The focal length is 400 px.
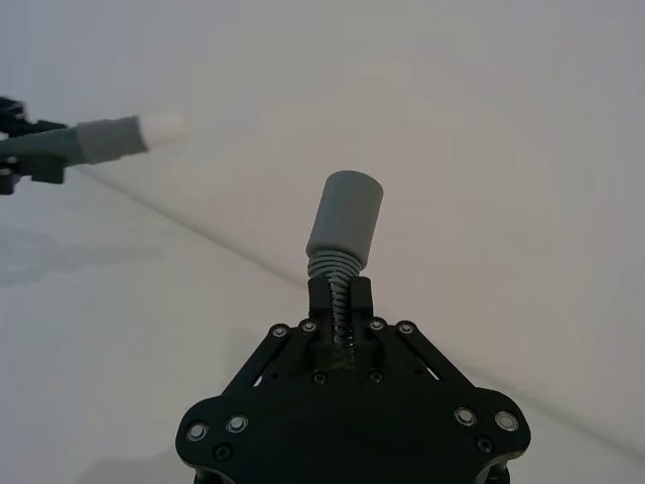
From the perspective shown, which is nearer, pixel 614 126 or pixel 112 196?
pixel 614 126

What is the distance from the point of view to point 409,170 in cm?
42.2

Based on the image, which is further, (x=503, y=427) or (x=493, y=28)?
(x=493, y=28)

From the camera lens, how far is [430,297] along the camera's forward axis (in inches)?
17.82

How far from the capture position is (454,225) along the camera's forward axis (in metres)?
0.420

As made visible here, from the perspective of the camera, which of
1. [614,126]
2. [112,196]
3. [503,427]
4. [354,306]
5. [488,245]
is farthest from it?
[112,196]

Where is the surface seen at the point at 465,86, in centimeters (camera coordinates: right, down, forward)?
(13.3, -14.8, 37.3)

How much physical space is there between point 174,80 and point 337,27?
0.211 metres

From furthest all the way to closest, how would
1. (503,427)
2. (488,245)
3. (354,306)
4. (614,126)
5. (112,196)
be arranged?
(112,196) → (488,245) → (614,126) → (354,306) → (503,427)

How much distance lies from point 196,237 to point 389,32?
1.064ft

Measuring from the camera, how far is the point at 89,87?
0.510m

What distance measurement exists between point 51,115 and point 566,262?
2.200 feet

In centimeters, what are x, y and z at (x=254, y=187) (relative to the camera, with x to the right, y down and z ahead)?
(-8.8, -6.9, 49.8)

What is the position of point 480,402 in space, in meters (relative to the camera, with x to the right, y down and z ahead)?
(0.043, 0.044, 0.108)

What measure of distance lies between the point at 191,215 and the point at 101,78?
20.6 centimetres

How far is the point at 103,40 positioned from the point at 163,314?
0.355 m

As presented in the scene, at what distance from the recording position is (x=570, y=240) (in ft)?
1.244

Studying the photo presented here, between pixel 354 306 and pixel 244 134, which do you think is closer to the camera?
pixel 354 306

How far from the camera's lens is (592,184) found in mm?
362

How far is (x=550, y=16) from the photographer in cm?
32.9

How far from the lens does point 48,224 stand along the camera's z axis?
429 millimetres

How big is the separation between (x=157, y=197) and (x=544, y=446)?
546 mm

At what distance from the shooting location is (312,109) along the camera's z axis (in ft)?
1.446
